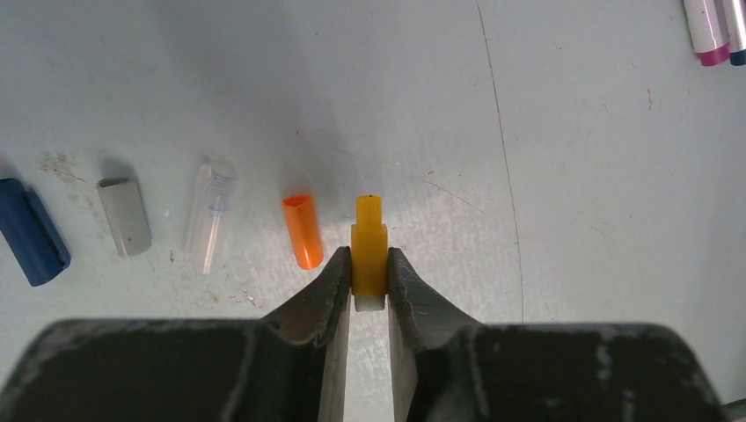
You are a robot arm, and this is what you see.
How long is the yellow cap physically (mm)? Leave out the unit.
41
Measure how far the yellow cap near column 369, row 245 and the bench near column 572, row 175 are from each other. In mm, please. Leave out the unit.
104
For my lab report, what is the width of the yellow cap (mm)? Leave out the unit.
13
Given the bench and the yellow cap, return the one farther from the camera.
bench
